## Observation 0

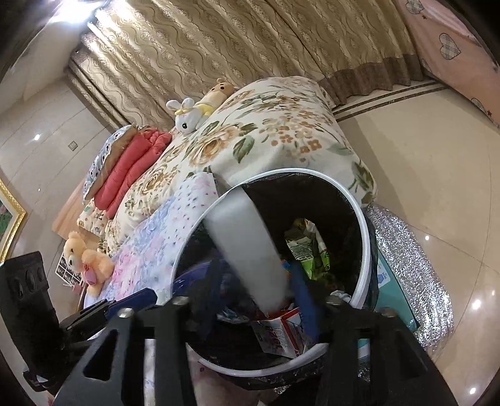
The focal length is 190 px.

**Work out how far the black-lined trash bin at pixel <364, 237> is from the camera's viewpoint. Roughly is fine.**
0.11 m

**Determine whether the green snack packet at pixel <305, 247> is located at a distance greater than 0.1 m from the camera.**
Yes

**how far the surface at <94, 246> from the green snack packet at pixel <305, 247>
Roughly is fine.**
1.44 m

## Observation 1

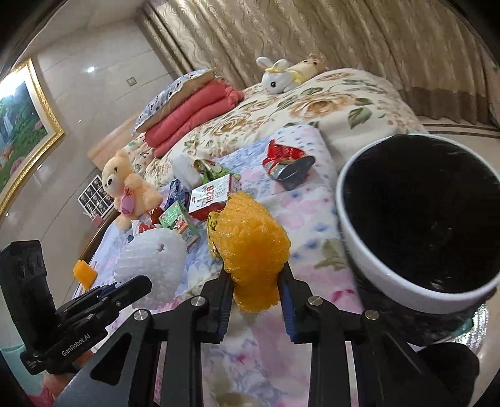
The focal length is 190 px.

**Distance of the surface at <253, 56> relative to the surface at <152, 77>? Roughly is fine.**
1.00 m

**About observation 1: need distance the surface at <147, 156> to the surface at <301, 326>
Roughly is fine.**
1.37 m

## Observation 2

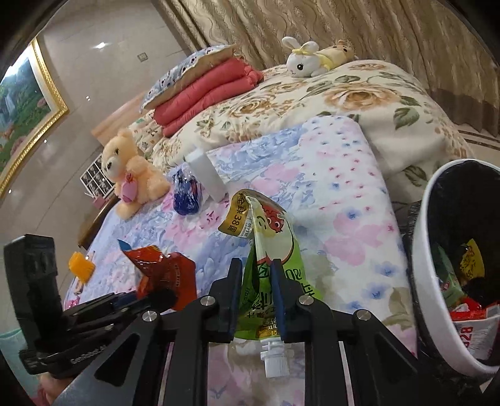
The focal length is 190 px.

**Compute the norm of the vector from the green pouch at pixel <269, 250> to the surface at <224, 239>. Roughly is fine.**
0.11 m

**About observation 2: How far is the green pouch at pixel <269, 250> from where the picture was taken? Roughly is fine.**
0.13 m

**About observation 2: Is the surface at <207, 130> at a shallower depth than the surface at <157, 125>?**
Yes

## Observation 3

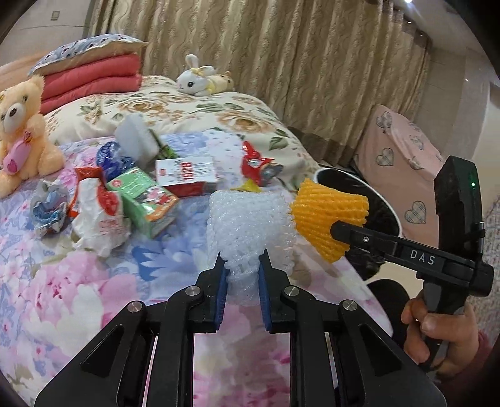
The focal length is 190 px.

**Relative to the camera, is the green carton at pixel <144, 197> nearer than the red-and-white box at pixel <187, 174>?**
Yes

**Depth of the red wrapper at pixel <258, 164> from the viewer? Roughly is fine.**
0.28 m

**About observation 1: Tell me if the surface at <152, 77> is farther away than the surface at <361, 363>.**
Yes

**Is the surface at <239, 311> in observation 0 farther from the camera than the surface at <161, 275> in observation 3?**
Yes

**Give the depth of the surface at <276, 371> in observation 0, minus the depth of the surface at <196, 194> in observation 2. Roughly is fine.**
-0.22 m

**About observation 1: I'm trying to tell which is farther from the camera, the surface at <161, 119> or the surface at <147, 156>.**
The surface at <147, 156>

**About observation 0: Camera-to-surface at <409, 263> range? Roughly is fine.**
0.29 m

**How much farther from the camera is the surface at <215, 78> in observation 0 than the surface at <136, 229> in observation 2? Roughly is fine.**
0.77 m

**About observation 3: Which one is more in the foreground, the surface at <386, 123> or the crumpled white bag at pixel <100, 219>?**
The crumpled white bag at pixel <100, 219>

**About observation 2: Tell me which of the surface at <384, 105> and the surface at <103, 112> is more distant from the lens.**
The surface at <103, 112>

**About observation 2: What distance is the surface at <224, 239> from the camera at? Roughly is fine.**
0.23 m

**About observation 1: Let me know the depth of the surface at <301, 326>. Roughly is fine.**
0.07 m

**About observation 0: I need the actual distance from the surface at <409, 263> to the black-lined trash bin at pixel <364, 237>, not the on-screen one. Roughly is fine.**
0.32 m

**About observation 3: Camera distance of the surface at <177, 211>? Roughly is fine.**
0.23 m

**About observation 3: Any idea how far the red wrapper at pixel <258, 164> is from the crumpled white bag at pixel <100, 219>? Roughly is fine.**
0.22 m

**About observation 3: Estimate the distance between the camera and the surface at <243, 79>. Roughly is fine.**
1.31 m

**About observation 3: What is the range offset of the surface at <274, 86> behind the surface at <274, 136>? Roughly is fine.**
0.79 m

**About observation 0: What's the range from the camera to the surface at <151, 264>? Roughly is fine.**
0.33 m

